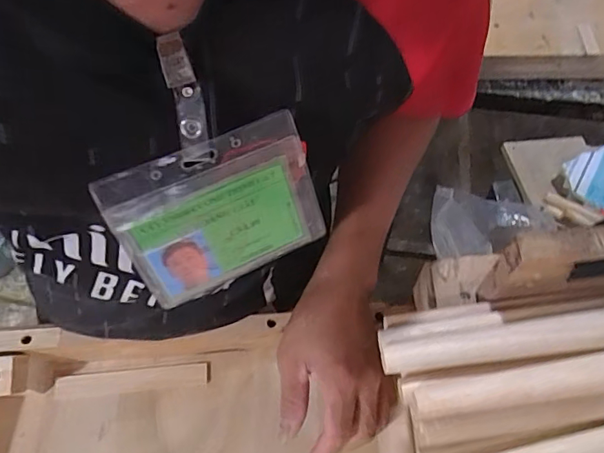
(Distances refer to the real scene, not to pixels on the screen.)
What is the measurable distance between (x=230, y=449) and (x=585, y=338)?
35.4 centimetres

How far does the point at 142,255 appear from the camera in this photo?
0.257 metres

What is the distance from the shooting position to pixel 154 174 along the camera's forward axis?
0.783ft

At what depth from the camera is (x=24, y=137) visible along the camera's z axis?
251mm

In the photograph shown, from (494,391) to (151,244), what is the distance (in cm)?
22.5

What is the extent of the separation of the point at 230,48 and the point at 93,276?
0.798 feet

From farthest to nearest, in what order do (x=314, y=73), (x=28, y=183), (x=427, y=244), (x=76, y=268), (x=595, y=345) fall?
1. (x=427, y=244)
2. (x=76, y=268)
3. (x=595, y=345)
4. (x=28, y=183)
5. (x=314, y=73)

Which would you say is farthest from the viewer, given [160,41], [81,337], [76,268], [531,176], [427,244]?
[427,244]

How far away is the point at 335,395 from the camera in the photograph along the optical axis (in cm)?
39.0

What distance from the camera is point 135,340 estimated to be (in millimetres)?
499

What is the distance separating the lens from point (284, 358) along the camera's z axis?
0.427 meters

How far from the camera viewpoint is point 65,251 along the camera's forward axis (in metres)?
0.376

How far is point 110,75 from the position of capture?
0.751 ft

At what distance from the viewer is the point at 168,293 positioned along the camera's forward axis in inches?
10.80

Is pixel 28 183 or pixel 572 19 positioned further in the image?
pixel 572 19

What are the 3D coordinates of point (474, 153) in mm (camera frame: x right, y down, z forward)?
(570, -242, 1593)

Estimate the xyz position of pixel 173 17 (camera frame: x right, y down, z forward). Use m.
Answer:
(-0.054, -0.088, 0.214)

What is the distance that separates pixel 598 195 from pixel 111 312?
0.703 metres

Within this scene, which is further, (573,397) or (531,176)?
(531,176)

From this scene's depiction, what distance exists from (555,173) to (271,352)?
0.548 m

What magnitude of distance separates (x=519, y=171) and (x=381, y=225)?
0.448 meters

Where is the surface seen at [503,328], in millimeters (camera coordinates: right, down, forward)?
(138, 69, 327)
